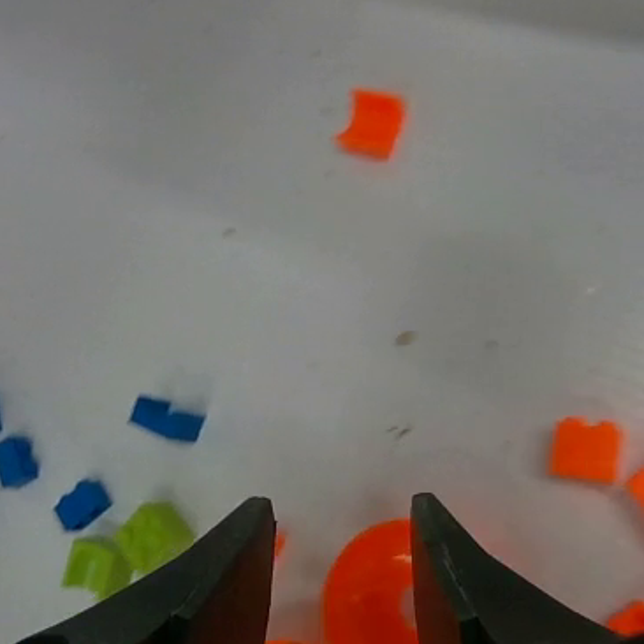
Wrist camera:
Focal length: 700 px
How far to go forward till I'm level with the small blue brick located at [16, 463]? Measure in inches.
2.3 in.
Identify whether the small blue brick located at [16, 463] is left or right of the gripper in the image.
Left.
